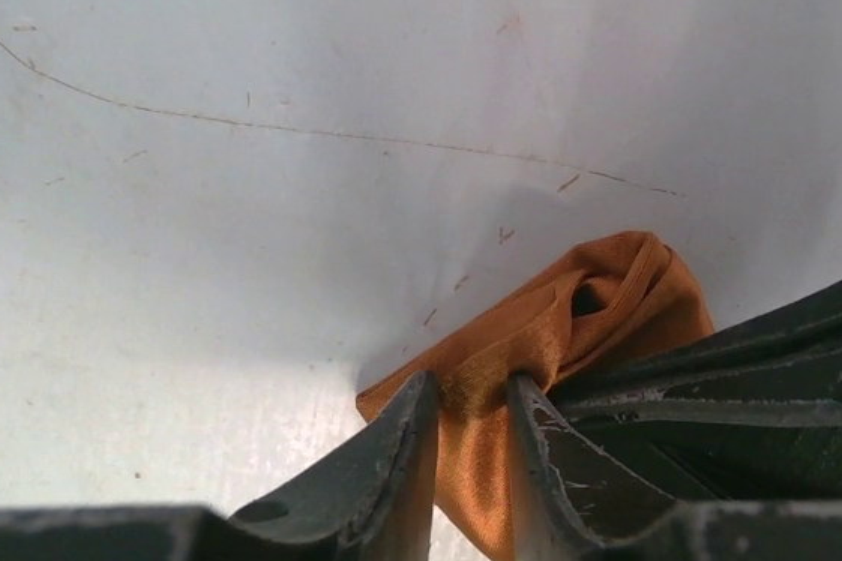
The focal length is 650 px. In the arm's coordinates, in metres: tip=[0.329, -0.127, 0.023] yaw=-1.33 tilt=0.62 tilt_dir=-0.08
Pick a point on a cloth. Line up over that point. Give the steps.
Cloth: at (611, 309)
Where the gripper would land: (469, 389)
Error right in the image ≈ 0.032 m
Error up in the image ≈ 0.018 m
Image right, in the arm's axes = (cos(yaw), sin(yaw)) = (cos(-1.33), sin(-1.33)) = (0.238, -0.971)
Image up, in the arm's axes = (-sin(yaw), cos(yaw)) = (0.971, 0.238)
Move = error right · image right + error up · image up = 0.032 · (0.238, -0.971) + 0.018 · (0.971, 0.238) = (0.025, -0.027) m
Goal = tip + move = (0.329, -0.127) + (0.025, -0.027) = (0.354, -0.154) m
Length of the move = √(0.025² + (-0.027)²) = 0.037 m
Lined up already (within 0.02 m)? 0.037 ≥ 0.02, so no
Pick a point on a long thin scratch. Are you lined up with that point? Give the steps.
Long thin scratch: at (120, 104)
Where the gripper would land: (469, 389)
Error right in the image ≈ -0.069 m
Error up in the image ≈ 0.063 m
Image right, in the arm's axes = (cos(yaw), sin(yaw)) = (cos(-1.33), sin(-1.33)) = (0.238, -0.971)
Image up, in the arm's axes = (-sin(yaw), cos(yaw)) = (0.971, 0.238)
Move = error right · image right + error up · image up = -0.069 · (0.238, -0.971) + 0.063 · (0.971, 0.238) = (0.045, 0.082) m
Goal = tip + move = (0.329, -0.127) + (0.045, 0.082) = (0.374, -0.045) m
Length of the move = √(0.045² + 0.082²) = 0.094 m
Lined up (within 0.02 m)? 0.094 ≥ 0.02, so no
